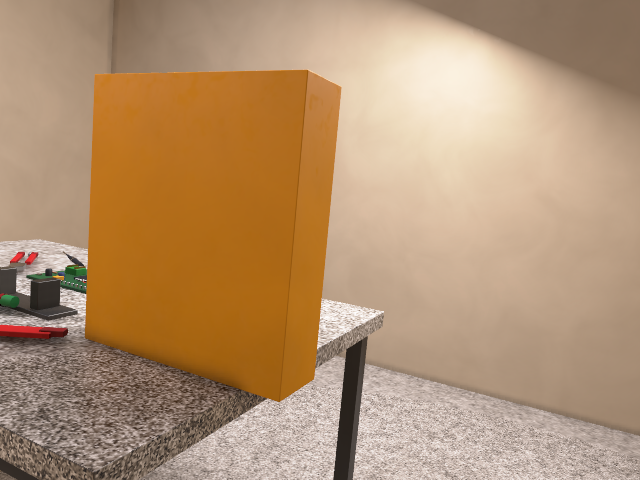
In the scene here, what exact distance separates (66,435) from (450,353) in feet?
8.13

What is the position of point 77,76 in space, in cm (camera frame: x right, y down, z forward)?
(-181.7, -122.5, 373.7)

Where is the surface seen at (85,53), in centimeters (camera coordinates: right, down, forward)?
(-177.2, -140.9, 377.0)

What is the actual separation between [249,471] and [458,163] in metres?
1.90

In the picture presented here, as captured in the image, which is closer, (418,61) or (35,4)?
(418,61)

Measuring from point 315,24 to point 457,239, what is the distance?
1.61 meters

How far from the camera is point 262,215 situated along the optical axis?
0.85 meters

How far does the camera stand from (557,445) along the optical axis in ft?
7.55

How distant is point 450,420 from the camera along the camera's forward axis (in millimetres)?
2454

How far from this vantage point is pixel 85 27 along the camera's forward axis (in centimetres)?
374.1

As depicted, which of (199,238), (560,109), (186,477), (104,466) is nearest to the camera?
(104,466)

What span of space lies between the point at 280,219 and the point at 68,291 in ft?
3.05

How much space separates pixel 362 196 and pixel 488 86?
93.6 cm

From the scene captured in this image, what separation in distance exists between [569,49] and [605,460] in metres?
1.96

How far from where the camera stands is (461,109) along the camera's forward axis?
276.8 centimetres

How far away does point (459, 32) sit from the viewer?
9.014ft

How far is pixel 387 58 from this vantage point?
2943mm

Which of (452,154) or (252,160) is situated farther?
(452,154)

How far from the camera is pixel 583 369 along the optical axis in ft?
8.43

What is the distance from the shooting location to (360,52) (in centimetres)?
301.7

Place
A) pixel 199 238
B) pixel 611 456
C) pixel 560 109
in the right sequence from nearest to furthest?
pixel 199 238 < pixel 611 456 < pixel 560 109

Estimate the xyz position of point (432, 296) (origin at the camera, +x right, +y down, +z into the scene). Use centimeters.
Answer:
(65.6, 32.9, 290.8)

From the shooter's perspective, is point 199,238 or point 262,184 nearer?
point 262,184
